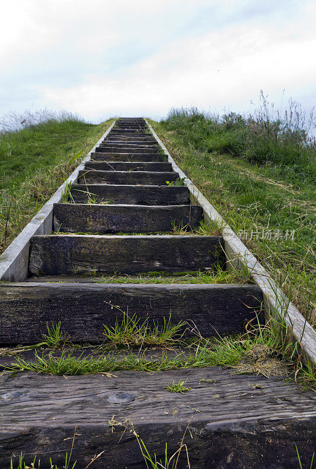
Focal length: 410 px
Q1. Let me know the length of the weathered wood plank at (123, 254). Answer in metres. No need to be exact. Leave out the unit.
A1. 1.0

